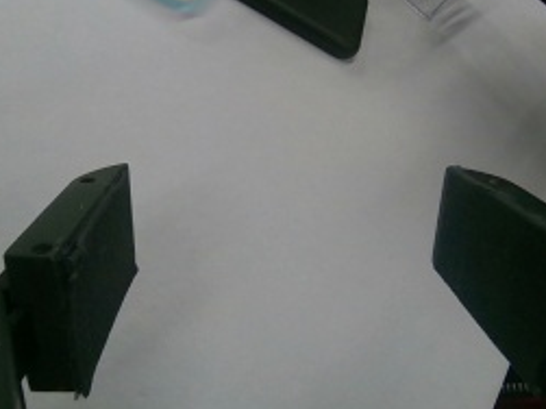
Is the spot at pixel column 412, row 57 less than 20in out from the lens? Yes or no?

yes

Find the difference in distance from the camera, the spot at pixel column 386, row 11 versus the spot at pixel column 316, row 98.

The distance from the camera to the spot at pixel column 386, row 11 minus the distance to the spot at pixel column 316, row 98 comes out to 3.5in.

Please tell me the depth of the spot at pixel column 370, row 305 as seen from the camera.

Along the camera's viewing axis, the spot at pixel column 370, row 305 is 7.9in out.

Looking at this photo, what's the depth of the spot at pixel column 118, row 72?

In this image, the depth of the spot at pixel column 118, row 72 is roughly 7.8in.

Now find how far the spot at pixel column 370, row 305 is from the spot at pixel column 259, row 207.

The estimated distance from the spot at pixel column 370, row 305 to the spot at pixel column 259, row 207 is 2.4in.

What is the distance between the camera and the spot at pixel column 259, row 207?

The distance from the camera to the spot at pixel column 259, row 207 is 7.8in.

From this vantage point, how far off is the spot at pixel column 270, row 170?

The distance between the lens and the spot at pixel column 270, row 170 is 8.3in.

